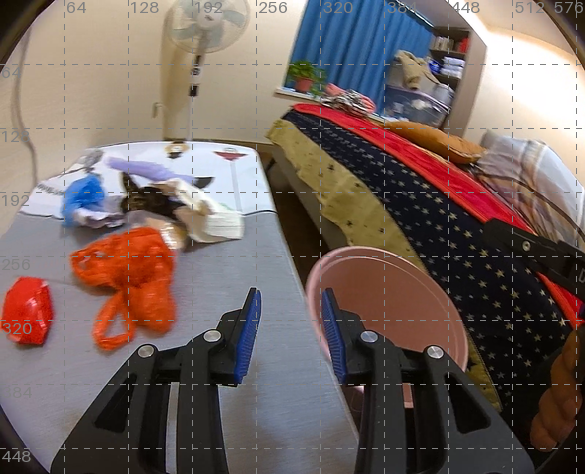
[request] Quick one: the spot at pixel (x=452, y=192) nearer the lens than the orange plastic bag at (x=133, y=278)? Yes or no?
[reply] No
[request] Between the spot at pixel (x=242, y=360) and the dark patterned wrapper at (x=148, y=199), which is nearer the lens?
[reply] the spot at pixel (x=242, y=360)
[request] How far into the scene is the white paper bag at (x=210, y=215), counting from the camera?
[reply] Its depth is about 234 mm.
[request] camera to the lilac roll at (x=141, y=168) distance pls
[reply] It's roughly 214 mm from the lens.
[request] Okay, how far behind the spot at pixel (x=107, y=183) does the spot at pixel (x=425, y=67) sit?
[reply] 1329 mm farther.
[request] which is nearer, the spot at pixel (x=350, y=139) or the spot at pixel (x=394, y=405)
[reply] The closer one is the spot at pixel (x=394, y=405).
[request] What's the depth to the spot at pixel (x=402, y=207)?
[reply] I'd say 388 mm.
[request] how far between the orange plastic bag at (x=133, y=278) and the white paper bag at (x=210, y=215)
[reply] Approximately 109 mm.
